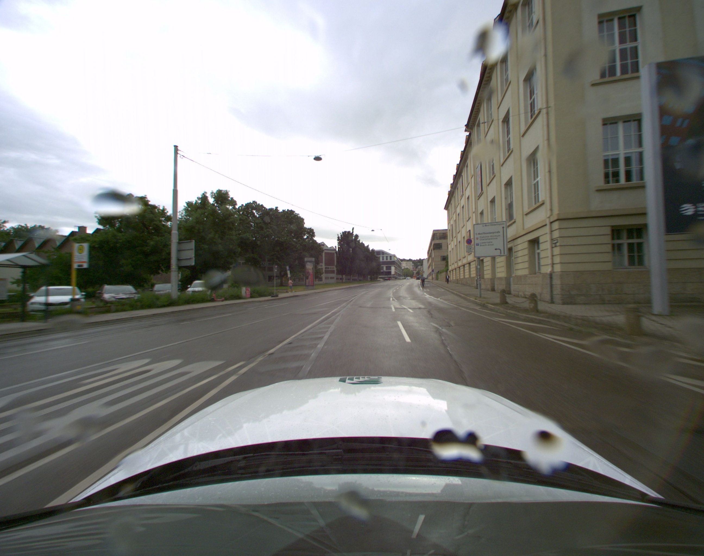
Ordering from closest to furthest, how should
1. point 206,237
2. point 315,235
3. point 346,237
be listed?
point 206,237
point 315,235
point 346,237

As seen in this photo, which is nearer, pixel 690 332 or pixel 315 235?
pixel 690 332

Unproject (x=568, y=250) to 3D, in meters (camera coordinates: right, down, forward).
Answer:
(9.47, -1.16, 11.80)

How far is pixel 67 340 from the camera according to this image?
8.14 metres

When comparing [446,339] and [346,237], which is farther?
[346,237]

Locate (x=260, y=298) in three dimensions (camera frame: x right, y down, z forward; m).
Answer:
(-8.50, 1.93, 23.21)

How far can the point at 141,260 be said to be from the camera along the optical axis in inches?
1132

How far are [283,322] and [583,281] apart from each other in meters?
12.9

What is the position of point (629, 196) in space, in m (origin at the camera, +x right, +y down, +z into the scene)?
(11.86, -3.42, 11.45)

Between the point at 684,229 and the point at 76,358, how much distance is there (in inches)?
666

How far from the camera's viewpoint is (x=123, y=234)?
2723 centimetres

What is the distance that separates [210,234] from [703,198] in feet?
113

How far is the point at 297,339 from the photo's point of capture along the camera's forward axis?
22.2ft

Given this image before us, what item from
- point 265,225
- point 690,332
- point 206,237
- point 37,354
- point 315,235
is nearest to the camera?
point 690,332

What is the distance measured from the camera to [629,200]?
11.5 metres

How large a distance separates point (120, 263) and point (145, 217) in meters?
5.40

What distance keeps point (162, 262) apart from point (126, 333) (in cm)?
2496

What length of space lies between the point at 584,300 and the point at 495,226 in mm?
7103

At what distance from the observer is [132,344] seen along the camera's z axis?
23.3ft

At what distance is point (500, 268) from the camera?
2067 cm

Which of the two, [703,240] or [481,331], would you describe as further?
[703,240]

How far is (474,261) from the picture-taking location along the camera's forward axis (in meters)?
33.0

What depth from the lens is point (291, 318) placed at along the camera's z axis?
10.6 metres
